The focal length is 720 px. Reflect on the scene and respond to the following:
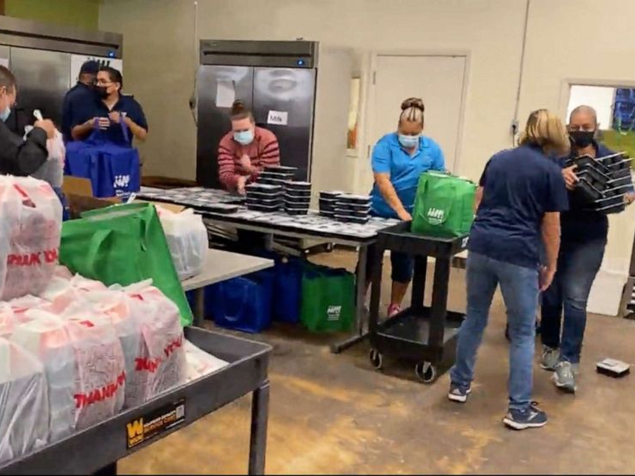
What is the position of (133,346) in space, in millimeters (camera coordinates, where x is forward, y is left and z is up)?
(1477, 381, -226)

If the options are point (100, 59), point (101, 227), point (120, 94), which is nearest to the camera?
point (101, 227)

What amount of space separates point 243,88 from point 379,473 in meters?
5.06

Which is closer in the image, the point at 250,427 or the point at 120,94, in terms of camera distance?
the point at 250,427

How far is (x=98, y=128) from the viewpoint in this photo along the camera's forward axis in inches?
163

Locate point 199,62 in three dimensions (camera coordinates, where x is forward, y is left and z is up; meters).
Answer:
(5.78, 0.96, 1.42)

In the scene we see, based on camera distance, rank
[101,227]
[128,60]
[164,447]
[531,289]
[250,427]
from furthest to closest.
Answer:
[128,60]
[531,289]
[101,227]
[250,427]
[164,447]

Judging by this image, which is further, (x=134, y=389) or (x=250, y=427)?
(x=134, y=389)

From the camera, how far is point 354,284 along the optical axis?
3915 mm

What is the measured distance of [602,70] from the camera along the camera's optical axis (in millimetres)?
2077

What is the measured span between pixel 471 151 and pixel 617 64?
313cm

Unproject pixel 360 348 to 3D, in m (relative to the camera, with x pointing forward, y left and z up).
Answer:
(3.70, -0.22, -0.57)

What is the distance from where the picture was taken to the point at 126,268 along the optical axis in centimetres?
184

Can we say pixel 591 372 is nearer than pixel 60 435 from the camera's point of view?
No

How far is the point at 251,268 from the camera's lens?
2697 millimetres

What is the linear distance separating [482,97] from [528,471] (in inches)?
196

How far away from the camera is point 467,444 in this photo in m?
0.85

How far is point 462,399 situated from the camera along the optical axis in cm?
276

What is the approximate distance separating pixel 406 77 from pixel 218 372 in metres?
4.51

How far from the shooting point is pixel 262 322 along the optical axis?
3921mm

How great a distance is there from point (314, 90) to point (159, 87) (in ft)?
6.69

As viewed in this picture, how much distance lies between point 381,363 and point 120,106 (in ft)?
7.17

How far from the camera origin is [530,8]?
5.00 meters
